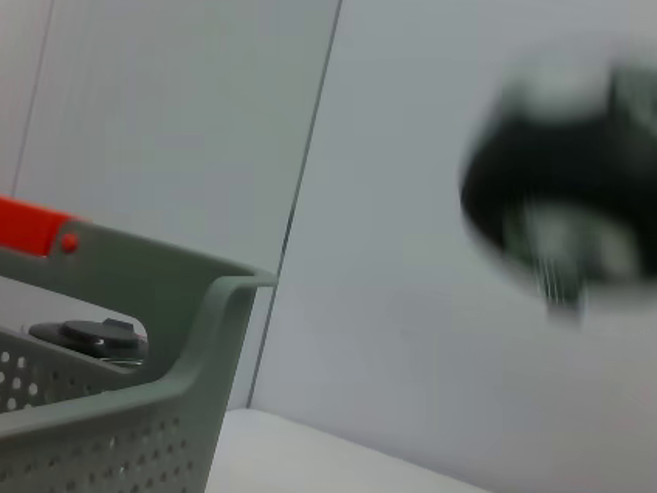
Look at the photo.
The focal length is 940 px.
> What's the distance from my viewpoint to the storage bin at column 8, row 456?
approx. 25.0 cm
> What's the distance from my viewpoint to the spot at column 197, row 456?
approx. 36.6 cm
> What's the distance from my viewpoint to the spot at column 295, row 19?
approx. 85.4 cm
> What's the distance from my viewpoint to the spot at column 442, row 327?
approx. 89.1 cm
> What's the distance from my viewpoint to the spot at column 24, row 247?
approx. 45.8 cm
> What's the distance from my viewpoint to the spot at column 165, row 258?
approx. 42.8 cm
